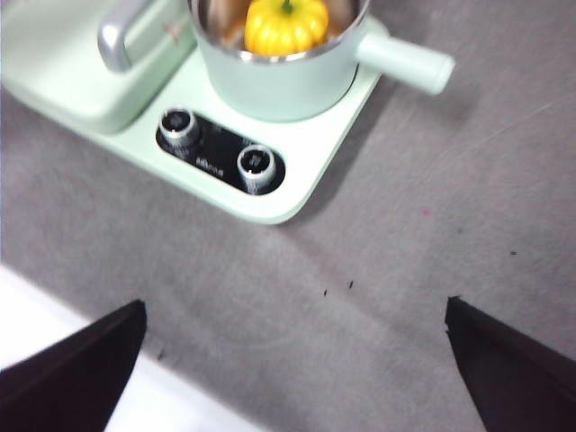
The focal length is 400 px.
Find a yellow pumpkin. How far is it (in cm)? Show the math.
Location: (283, 27)
Endpoints: (246, 27), (328, 27)
Apparent size = 328 − 246 = 82 px
True size ≈ 7.6 cm
Distance from the camera = focal length × true size ÷ apparent size = 400 × 7.6 ÷ 82 = 37.1 cm
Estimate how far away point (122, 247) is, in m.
0.411
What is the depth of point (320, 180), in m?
0.433
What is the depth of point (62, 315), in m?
0.387
